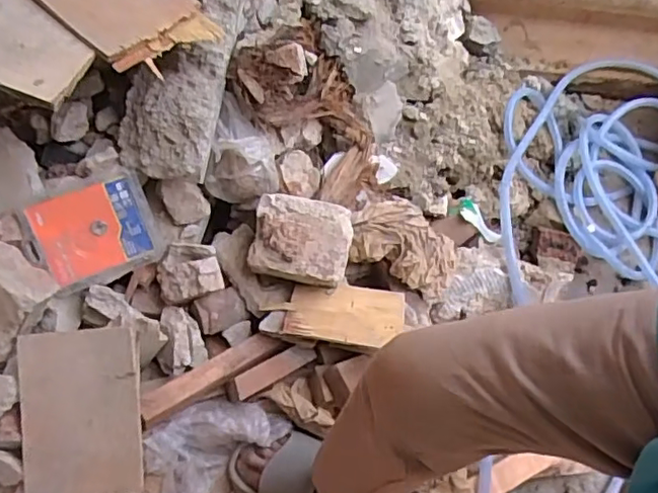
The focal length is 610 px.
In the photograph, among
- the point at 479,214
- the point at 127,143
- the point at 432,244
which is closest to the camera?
the point at 127,143

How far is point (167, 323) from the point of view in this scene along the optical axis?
35.40 inches

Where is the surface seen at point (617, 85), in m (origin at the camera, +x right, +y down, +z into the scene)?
(0.714, -0.398, 1.464)

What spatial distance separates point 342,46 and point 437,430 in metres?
0.690

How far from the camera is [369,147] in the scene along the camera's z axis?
104.3 centimetres

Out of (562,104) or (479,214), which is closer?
(479,214)

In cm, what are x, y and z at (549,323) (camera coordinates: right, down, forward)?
(17.5, 6.1, 47.6)

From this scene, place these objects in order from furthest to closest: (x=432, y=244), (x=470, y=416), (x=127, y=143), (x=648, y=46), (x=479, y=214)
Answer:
(x=648, y=46) → (x=479, y=214) → (x=432, y=244) → (x=127, y=143) → (x=470, y=416)

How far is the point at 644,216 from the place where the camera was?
1.344 m

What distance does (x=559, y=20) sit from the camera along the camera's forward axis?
1314 mm

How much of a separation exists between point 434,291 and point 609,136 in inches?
26.77

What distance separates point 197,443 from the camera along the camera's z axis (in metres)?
0.886

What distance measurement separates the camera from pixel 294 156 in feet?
3.299

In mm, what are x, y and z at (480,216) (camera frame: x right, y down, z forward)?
(292, -59, 1161)

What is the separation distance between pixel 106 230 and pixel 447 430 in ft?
1.943

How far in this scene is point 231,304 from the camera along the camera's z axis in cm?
95.7

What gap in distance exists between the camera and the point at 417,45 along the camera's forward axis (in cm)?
108.5

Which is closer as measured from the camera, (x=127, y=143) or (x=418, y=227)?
(x=127, y=143)

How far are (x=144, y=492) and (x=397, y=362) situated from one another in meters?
0.499

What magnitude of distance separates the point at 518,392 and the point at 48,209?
0.689m

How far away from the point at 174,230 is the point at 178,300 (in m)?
0.117

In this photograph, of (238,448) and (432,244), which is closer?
(238,448)

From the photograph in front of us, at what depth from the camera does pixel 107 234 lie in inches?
35.37
